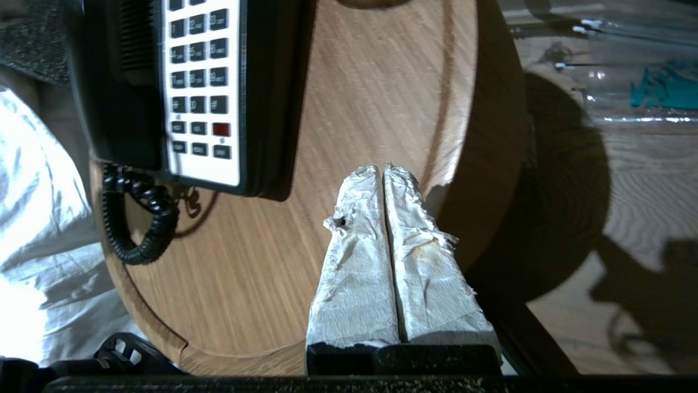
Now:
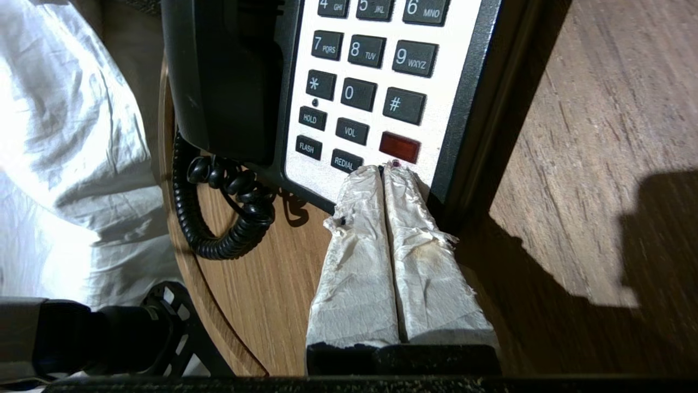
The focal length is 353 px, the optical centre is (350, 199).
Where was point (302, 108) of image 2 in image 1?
[171, 122]
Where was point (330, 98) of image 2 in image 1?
[184, 112]
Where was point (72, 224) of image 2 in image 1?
[18, 287]
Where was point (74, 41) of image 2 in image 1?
[13, 119]
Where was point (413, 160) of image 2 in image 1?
[229, 135]
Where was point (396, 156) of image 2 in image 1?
[220, 135]
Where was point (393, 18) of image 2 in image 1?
[205, 58]
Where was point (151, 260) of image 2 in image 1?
[101, 316]
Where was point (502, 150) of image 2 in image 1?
[293, 126]
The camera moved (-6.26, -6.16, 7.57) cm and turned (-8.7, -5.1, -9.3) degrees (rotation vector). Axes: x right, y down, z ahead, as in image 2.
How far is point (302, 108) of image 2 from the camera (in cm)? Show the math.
Same point in image 1: (171, 122)
Lens distortion: small
With the camera's turn undone = (171, 122) rotated by (8.7, 5.1, 9.3) degrees = (220, 42)
Disparity in x = 220 - 302 = -82 px
Pixels from centre = 220 - 350 = -130 px
Depth = (focal length * move right - pixels from centre * move ahead) / disparity = (353 * (-6.26) - (-130) * 7.57) / (-82) = (-2209.78 - (-984.1)) / (-82) = -1225.68 / (-82) = 14.9 cm
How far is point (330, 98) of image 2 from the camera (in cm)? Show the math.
Same point in image 1: (184, 112)
Lens distortion: small
With the camera's turn undone = (184, 112) rotated by (8.7, 5.1, 9.3) degrees = (234, 33)
Disparity in x = 234 - 330 = -96 px
Pixels from centre = 234 - 350 = -116 px
Depth = (focal length * move right - pixels from centre * move ahead) / disparity = (353 * (-6.26) - (-116) * 7.57) / (-96) = (-2209.78 - (-878.12)) / (-96) = -1331.66 / (-96) = 13.9 cm
